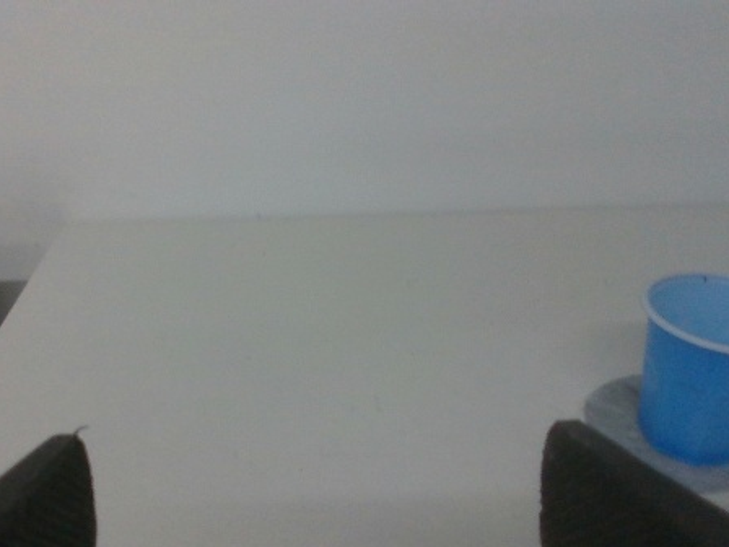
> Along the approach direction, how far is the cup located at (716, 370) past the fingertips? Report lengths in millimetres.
approximately 184 millimetres
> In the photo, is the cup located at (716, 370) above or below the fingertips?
above
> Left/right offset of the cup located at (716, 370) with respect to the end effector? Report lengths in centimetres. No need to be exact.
right by 18 centimetres
